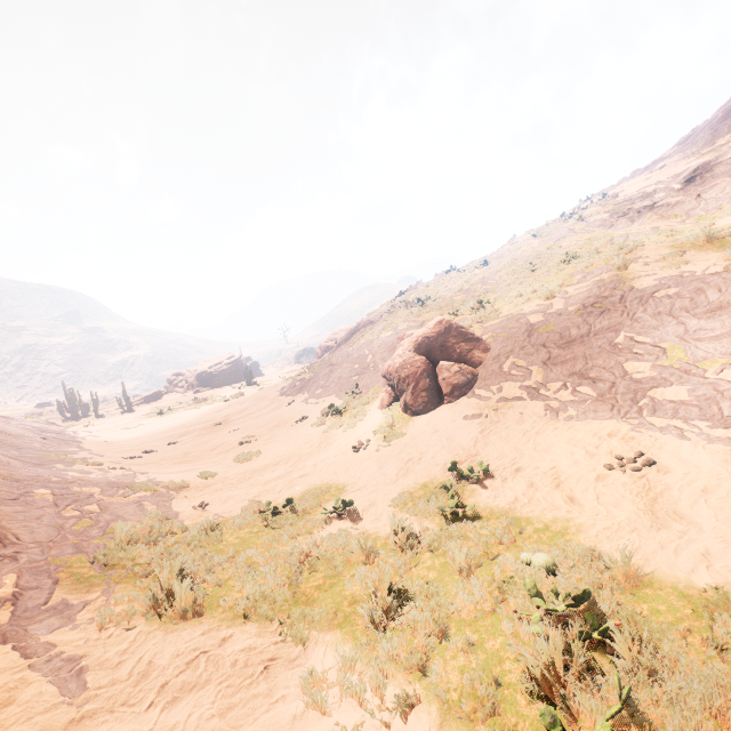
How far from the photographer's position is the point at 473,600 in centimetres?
450

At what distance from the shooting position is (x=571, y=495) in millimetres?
6273

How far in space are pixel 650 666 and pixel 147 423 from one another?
33.8 metres

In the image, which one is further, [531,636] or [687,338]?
[687,338]

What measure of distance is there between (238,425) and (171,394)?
1644 inches

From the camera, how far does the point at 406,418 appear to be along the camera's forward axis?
1203cm

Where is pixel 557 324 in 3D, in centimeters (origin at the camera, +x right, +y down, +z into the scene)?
(599, -126, 1138)

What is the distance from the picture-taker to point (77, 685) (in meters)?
3.68

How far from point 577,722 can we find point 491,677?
0.72 m

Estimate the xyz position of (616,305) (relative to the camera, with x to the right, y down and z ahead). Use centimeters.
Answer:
(713, -170, 1039)

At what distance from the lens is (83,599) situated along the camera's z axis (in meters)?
4.80

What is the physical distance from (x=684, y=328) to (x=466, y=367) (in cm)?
548

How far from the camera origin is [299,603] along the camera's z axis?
4980 millimetres

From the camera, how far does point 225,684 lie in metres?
3.76

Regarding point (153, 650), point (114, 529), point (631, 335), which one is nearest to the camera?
point (153, 650)

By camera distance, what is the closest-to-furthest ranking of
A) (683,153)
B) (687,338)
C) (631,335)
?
(687,338) < (631,335) < (683,153)

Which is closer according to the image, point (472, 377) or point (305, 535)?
point (305, 535)

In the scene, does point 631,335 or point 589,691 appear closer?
point 589,691

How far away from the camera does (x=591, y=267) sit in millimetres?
13195

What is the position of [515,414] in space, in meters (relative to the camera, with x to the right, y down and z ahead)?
(3.88, 1.25, 9.43)

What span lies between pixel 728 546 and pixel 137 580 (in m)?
7.82

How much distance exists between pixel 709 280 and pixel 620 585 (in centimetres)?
849

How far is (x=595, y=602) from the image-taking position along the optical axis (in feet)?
13.2
